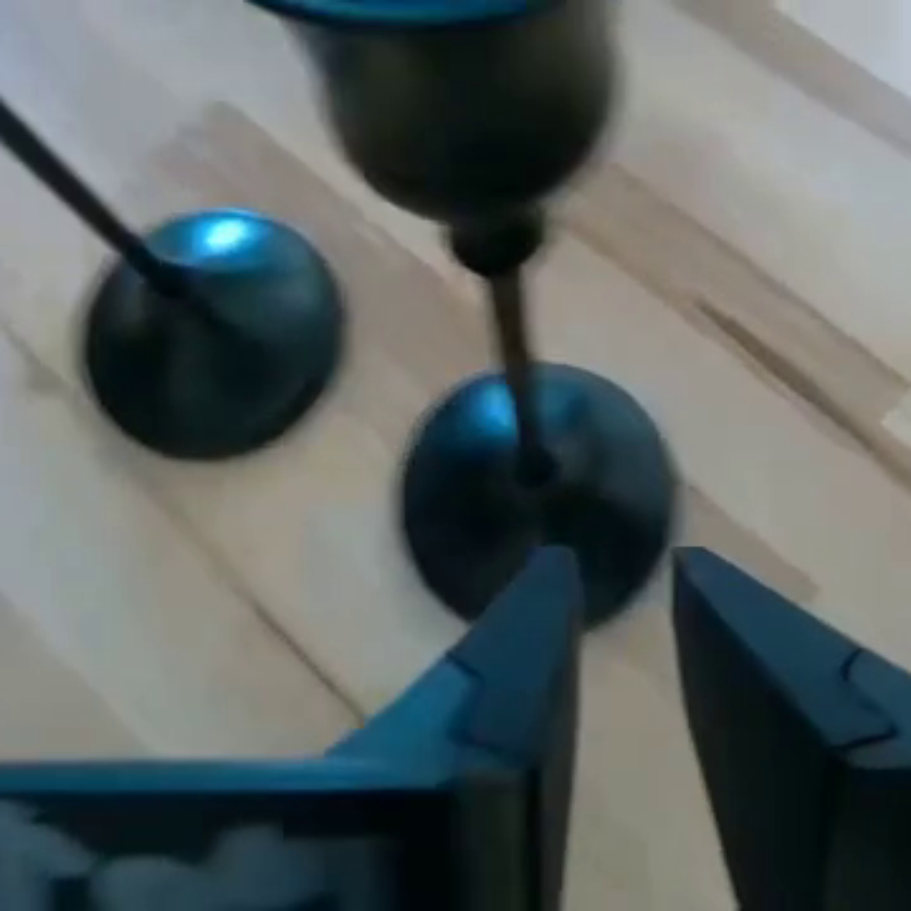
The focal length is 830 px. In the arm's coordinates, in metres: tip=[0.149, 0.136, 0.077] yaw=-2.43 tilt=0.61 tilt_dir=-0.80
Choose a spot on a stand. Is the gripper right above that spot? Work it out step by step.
Stand: at (216, 315)
Going straight down, the gripper lands at: (623, 625)
Offset right in the image ≈ -0.101 m
Offset up in the image ≈ 0.075 m
Image right, in the arm's axes = (cos(yaw), sin(yaw)) = (cos(-2.43), sin(-2.43)) = (-0.757, -0.653)
Image up, in the arm's axes = (-sin(yaw), cos(yaw)) = (0.653, -0.757)
Move = offset right · image right + offset up · image up = -0.101 · (-0.757, -0.653) + 0.075 · (0.653, -0.757) = (0.125, 0.009) m
Goal = tip + move = (0.149, 0.136) + (0.125, 0.009) = (0.274, 0.145) m
Distance to move = √(0.125² + 0.009²) = 0.125 m
Lined up (within 0.02 m)? 0.125 ≥ 0.02, so no
